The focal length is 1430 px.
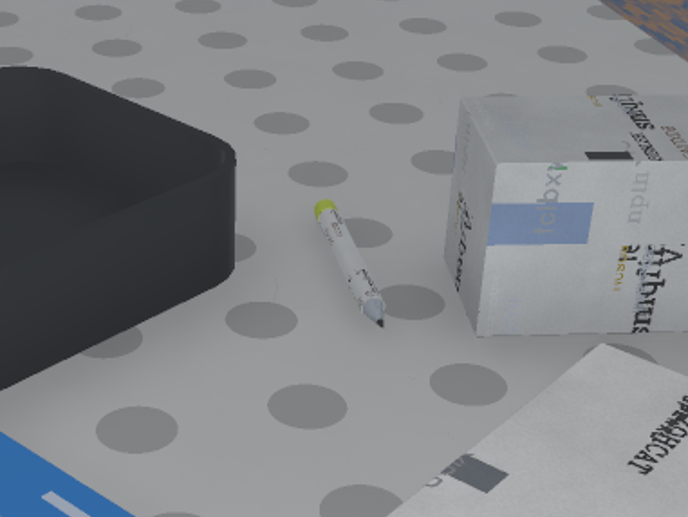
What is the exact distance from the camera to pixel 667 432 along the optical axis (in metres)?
0.356

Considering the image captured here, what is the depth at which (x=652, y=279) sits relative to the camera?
1.693 ft

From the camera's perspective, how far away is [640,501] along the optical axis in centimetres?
33.1

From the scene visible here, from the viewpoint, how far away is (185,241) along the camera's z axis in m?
0.518

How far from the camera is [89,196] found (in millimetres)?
597
